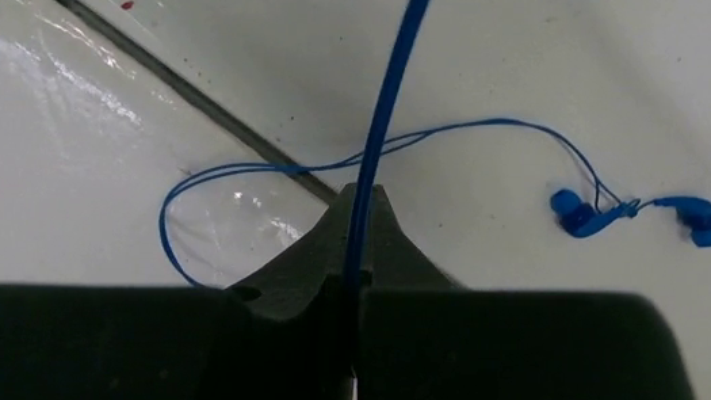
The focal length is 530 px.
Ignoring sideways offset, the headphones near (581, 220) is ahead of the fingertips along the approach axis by 1.7 in.
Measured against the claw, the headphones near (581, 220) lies right.
